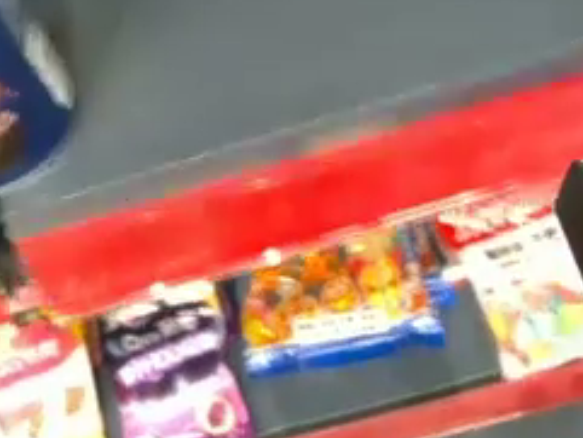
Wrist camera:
> Compute the depth difference, the point at (228, 279) minus the point at (322, 25). Reply in plain English.
From the viewpoint, the point at (228, 279) is farther than the point at (322, 25) by approximately 374 millimetres.
> Estimate the camera's range to the point at (257, 76). Reply in plain English.
Along the camera's viewing axis, the point at (257, 76) is 306 millimetres out.
> How far off is the point at (64, 143) from whoever took this picture? Reply in plain English.
In this image, the depth of the point at (64, 143) is roughly 302 millimetres.
> How far back from the lens is the point at (42, 180)? Reply in plain English.
The distance from the camera to the point at (42, 180) is 299 millimetres.
> Please tell me the depth of the point at (231, 342) as seen from the camera. Reply in plain English.
The z-distance from the camera to the point at (231, 342) is 673 millimetres.
> Please report the distance between the lens and the point at (272, 424). Reply in plain English.
The range from the camera to the point at (272, 424) is 654 millimetres.
> Please estimate how far the point at (231, 342) lies from the point at (42, 180). Reply in plain English.
The distance of the point at (231, 342) from the point at (42, 180) is about 395 millimetres.
> What's the distance between the point at (64, 143) and the point at (322, 25)? Reply in plain English.
The direct distance between the point at (64, 143) and the point at (322, 25) works out to 111 millimetres.
